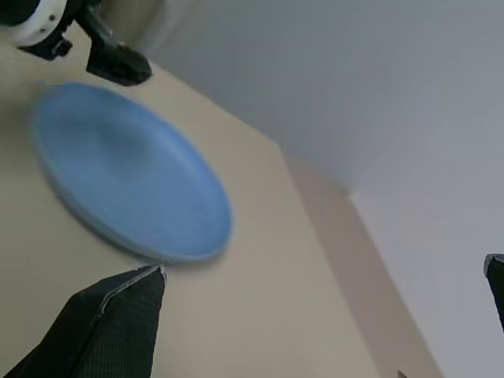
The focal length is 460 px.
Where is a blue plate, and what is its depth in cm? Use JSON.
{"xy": [122, 169], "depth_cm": 39.1}
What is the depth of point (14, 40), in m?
0.273
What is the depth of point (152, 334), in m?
0.095
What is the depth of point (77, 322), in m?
0.069
